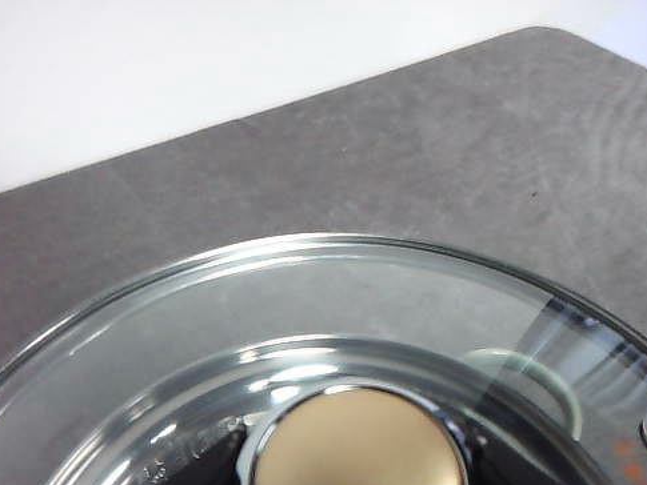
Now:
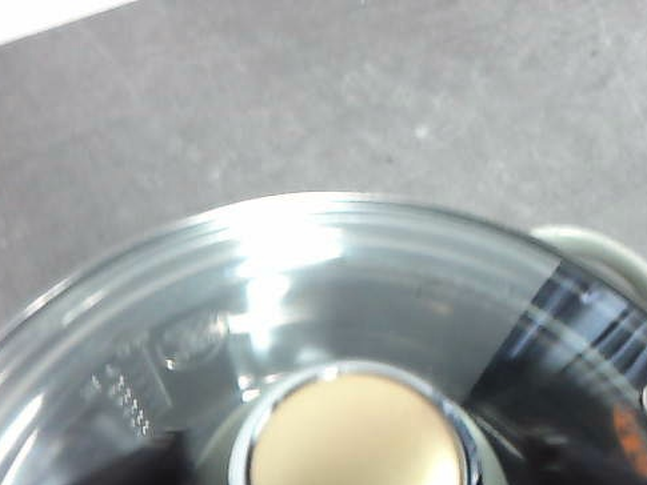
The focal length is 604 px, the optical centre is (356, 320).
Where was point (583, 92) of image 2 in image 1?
[526, 226]
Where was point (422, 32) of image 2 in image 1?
[393, 176]
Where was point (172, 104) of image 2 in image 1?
[185, 234]
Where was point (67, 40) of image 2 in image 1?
[96, 179]
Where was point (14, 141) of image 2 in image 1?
[50, 265]
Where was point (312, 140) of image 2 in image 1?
hidden
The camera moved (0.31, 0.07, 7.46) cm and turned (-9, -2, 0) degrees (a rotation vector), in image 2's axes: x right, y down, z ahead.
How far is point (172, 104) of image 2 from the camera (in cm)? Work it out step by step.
Same point in image 1: (185, 234)
Lens distortion: small
With the camera's turn undone = (185, 234) rotated by (9, 2, 0) degrees = (202, 135)
Disparity in y = 135 − 104 = 31 px
Pixels from centre = 135 − 320 = -185 px
Depth = (focal length × move down − pixels from centre × move ahead) ÷ disparity = (604 × 0.07 − (-185) × 7.46) ÷ 31 = (42.28 − (-1380.1)) ÷ 31 = 1422.38 ÷ 31 = 45.9 cm
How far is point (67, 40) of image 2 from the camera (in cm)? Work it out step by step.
Same point in image 1: (96, 179)
Lens distortion: small
With the camera's turn undone = (96, 179) rotated by (9, 2, 0) degrees = (108, 77)
Disparity in x = 108 − 67 = 41 px
Pixels from centre = 108 − 356 = -248 px
Depth = (focal length × move right − pixels from centre × move ahead) ÷ disparity = (604 × 0.31 − (-248) × 7.46) ÷ 41 = (187.24 − (-1850.08)) ÷ 41 = 2037.32 ÷ 41 = 49.7 cm
